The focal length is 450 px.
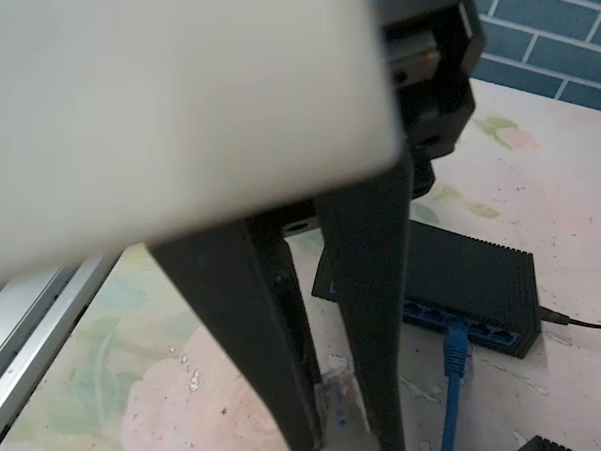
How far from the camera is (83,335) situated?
259 mm

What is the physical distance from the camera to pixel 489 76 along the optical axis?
1.989 feet

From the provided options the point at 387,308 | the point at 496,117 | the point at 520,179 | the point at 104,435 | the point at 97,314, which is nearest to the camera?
the point at 387,308

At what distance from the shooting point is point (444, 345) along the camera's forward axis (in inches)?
10.31

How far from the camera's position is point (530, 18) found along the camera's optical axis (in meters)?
0.55

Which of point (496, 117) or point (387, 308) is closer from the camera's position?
point (387, 308)

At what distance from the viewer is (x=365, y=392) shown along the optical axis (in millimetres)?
98

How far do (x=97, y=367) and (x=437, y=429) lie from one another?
0.607 feet

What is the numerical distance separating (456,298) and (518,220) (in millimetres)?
142

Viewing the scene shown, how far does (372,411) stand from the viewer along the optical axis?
0.10 metres

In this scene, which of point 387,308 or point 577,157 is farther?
point 577,157

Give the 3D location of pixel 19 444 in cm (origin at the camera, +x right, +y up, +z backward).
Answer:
(-12.9, -9.5, -21.7)

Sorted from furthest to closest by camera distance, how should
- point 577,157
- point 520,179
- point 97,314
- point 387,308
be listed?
point 577,157 > point 520,179 > point 97,314 > point 387,308

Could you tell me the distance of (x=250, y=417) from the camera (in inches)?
9.21

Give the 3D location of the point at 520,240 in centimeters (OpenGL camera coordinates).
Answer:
(18.1, -1.2, -35.4)

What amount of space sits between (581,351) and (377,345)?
260 mm

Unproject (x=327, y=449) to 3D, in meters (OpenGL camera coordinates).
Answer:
(0.006, -0.046, -0.096)

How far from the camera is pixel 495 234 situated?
35.6 centimetres

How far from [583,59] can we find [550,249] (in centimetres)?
34.5

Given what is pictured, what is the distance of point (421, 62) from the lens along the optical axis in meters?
0.10

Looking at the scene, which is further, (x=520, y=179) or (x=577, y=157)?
(x=577, y=157)

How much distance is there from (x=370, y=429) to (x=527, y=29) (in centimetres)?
60.0

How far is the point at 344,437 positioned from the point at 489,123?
45.4 centimetres
